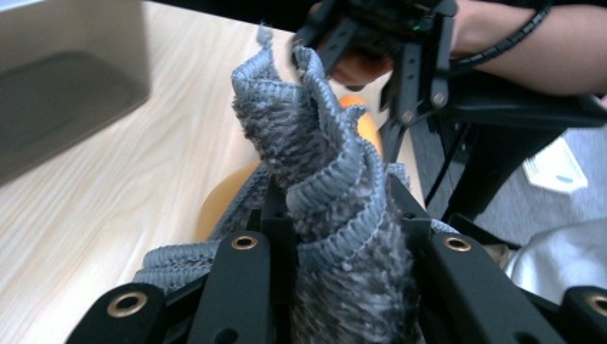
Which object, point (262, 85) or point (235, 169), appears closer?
point (262, 85)

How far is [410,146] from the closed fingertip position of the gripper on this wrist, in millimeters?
251

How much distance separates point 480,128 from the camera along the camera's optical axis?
0.402 metres

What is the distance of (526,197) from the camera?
1.220m

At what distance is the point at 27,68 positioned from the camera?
216 millimetres

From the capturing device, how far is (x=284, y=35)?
0.432m

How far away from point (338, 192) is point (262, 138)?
1.11 inches

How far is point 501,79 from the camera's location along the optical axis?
1.134 feet

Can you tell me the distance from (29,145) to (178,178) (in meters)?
0.117

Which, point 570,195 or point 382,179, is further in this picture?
point 570,195

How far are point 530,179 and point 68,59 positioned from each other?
1533mm

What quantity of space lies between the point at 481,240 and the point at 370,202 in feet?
1.544

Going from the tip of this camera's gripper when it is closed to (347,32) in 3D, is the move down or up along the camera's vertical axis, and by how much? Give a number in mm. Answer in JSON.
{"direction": "up", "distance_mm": 87}

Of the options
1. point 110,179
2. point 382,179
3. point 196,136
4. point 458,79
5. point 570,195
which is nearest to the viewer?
point 382,179

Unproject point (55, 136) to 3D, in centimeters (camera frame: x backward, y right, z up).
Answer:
(-25.5, -20.6, 2.9)

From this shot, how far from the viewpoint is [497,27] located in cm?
27.7

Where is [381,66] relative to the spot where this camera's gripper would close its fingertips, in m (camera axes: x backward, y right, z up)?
(-0.108, 0.046, 0.083)

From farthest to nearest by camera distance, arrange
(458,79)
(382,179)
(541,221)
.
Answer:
1. (541,221)
2. (458,79)
3. (382,179)

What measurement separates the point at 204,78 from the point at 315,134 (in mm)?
300

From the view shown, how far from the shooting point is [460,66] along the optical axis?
30.4 cm

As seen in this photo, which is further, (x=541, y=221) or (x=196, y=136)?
(x=541, y=221)

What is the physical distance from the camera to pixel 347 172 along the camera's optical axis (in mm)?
71

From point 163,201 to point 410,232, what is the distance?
21.4cm

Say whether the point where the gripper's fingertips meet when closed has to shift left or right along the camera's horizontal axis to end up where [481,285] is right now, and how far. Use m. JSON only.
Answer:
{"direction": "right", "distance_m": 0.024}

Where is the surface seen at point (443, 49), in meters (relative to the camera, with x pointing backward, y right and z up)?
(-0.175, 0.079, 0.070)

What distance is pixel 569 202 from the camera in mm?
1243

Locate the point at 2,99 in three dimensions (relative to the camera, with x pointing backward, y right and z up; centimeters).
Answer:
(-21.4, -20.9, 5.0)
